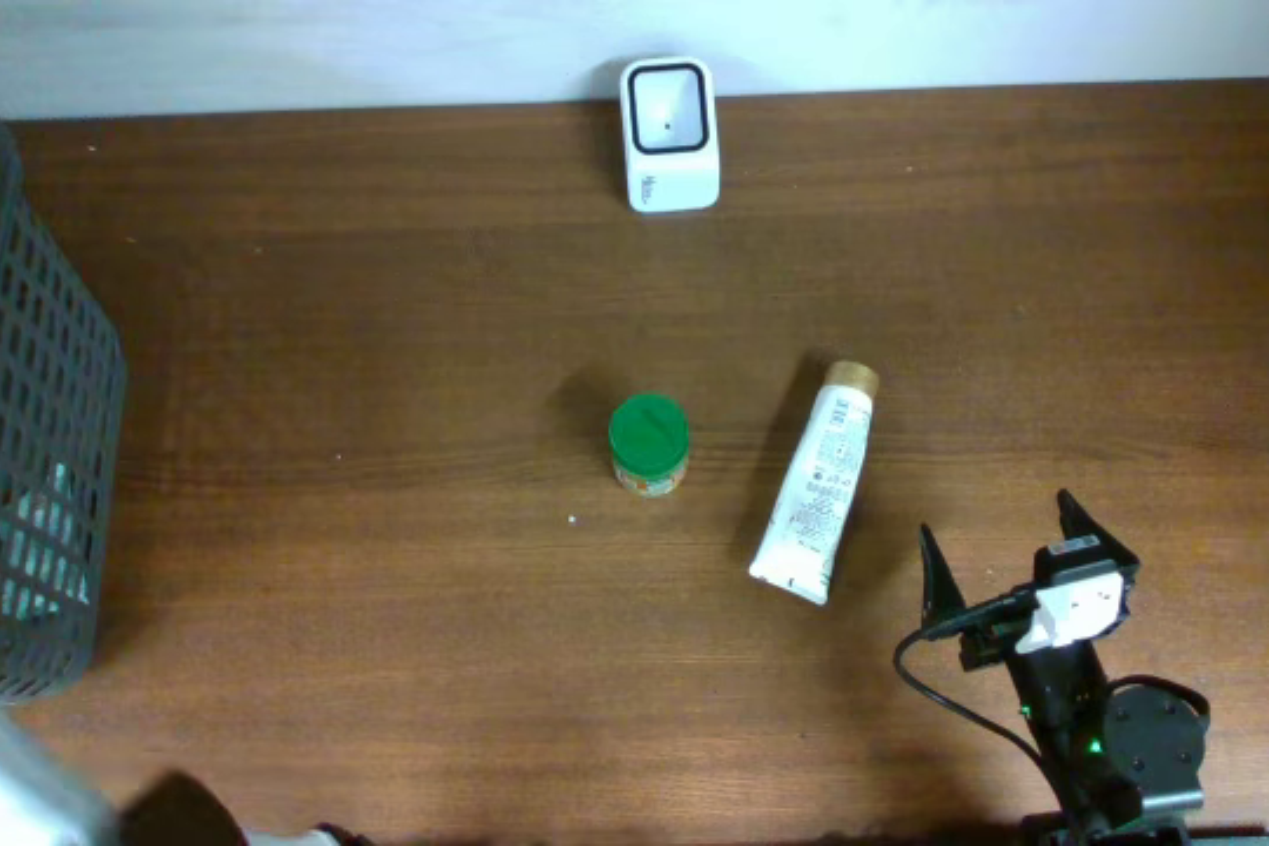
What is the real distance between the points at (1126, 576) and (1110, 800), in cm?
16.4
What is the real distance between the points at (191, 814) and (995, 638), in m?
0.479
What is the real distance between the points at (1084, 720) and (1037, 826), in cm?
11.8
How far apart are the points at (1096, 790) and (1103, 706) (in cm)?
8.2
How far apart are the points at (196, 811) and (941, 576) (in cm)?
47.2
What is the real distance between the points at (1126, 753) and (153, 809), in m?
0.488
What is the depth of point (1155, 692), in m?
0.608
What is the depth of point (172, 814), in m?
0.440
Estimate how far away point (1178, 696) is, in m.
0.606
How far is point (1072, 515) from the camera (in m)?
0.746
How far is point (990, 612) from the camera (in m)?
0.701
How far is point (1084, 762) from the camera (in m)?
0.631
